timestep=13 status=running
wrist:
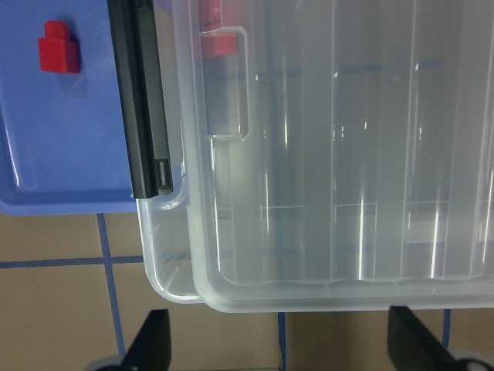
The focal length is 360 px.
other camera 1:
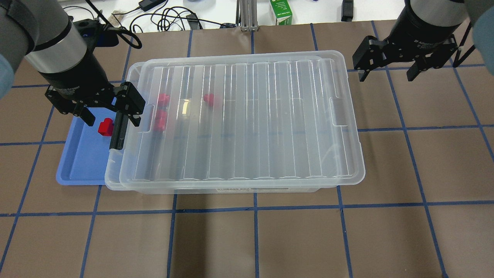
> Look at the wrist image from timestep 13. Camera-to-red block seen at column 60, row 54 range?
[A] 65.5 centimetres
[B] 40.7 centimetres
[B] 40.7 centimetres
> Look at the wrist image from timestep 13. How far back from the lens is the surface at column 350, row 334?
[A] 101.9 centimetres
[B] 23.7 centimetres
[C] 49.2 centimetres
[C] 49.2 centimetres
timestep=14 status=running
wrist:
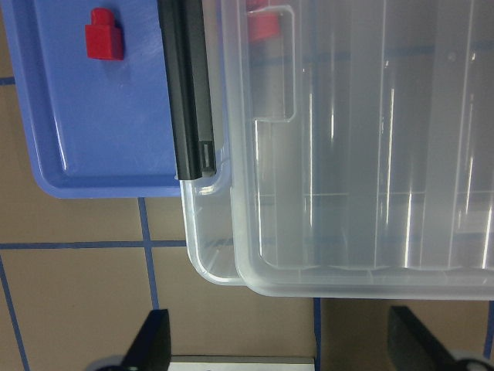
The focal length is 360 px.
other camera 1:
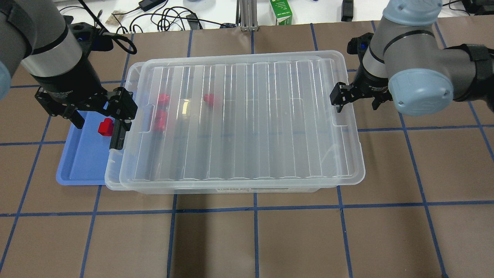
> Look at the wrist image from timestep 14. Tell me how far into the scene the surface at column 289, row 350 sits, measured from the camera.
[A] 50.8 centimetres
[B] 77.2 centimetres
[A] 50.8 centimetres
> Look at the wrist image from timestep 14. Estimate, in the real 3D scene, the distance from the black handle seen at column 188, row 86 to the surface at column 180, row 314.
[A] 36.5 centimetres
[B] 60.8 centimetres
[A] 36.5 centimetres
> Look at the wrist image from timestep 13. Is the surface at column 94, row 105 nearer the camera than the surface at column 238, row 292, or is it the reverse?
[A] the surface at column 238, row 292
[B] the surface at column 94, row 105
[A] the surface at column 238, row 292
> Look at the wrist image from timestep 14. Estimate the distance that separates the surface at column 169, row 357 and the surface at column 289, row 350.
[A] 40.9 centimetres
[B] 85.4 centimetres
[A] 40.9 centimetres
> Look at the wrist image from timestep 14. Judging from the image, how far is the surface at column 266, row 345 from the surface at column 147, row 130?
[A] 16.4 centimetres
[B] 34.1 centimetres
[B] 34.1 centimetres
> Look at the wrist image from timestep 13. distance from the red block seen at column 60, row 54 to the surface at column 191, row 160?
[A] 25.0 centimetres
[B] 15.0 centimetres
[A] 25.0 centimetres
